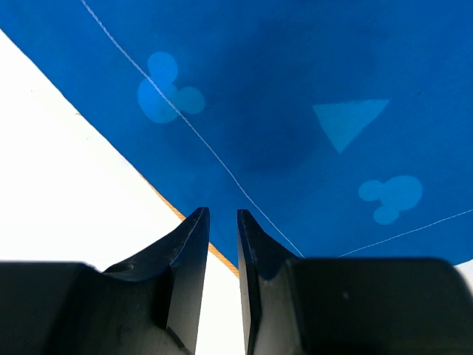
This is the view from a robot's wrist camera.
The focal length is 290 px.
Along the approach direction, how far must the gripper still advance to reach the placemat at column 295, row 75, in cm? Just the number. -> 4.5
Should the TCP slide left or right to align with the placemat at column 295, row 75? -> right
